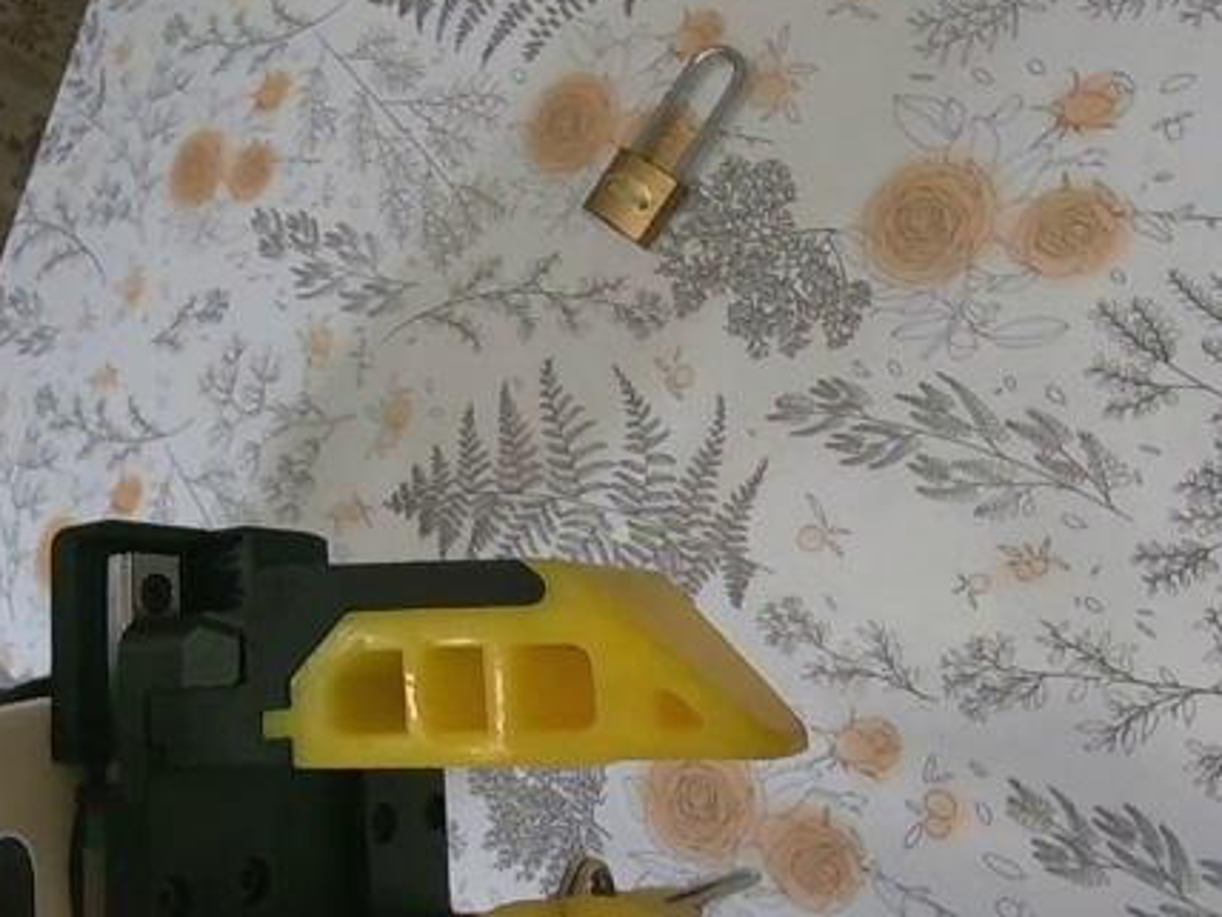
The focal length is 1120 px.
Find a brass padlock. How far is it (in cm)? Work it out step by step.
Pixel: (638, 192)
Endpoints: (616, 226), (728, 50)
Size in the image = sqrt((728 - 616)^2 + (226 - 50)^2) = 209 px
Physical size ≈ 7.4 cm
Distance = focal length * physical size / size in the image = 1120 * 7.4 / 209 = 39.7 cm
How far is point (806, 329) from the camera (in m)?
0.361
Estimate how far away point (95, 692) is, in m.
0.162
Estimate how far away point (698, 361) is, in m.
0.381
